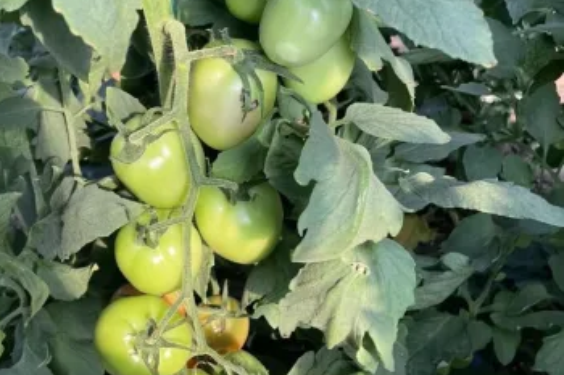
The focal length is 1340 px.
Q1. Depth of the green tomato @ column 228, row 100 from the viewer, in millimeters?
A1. Roughly 735 mm.

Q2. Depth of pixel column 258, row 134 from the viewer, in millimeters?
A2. Roughly 752 mm.

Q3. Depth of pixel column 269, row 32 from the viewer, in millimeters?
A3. Roughly 702 mm.

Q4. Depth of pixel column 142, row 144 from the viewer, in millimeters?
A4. Roughly 751 mm.

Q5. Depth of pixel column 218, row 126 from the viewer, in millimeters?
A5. Roughly 752 mm.

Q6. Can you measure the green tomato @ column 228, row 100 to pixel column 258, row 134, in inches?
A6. Roughly 1.2 in.

